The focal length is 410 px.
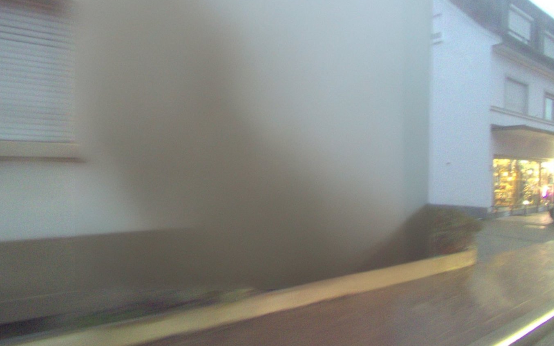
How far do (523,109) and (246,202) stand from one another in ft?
59.9

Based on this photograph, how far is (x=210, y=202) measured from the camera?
457cm

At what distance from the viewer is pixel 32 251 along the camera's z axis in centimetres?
355

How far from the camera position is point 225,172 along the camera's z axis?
4.67 metres

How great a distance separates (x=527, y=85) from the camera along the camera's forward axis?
61.4 ft

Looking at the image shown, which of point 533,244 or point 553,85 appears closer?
point 533,244

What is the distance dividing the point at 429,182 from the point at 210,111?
1590 centimetres

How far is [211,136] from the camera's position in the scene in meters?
4.57

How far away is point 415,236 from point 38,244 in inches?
234

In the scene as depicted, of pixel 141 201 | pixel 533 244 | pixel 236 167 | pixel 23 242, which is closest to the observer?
pixel 23 242

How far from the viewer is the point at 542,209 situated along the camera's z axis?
64.9 ft

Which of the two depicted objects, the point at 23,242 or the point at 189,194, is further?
the point at 189,194

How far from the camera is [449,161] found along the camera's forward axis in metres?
17.7

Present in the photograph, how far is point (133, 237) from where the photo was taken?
3.95m

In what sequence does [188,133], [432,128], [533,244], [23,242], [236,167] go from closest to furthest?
1. [23,242]
2. [188,133]
3. [236,167]
4. [533,244]
5. [432,128]

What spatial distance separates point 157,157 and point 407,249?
472 cm

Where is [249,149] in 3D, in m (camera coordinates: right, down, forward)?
(-0.33, -0.27, 4.86)

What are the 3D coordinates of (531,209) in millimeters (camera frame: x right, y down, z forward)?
(11860, 1631, 18729)

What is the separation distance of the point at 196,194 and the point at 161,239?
2.21 ft

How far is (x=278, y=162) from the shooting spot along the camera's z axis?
5.04 m

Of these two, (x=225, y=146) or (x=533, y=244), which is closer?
(x=225, y=146)

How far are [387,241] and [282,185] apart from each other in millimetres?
2085

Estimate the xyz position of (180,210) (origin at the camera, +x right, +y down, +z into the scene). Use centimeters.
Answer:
(-104, 39, 438)
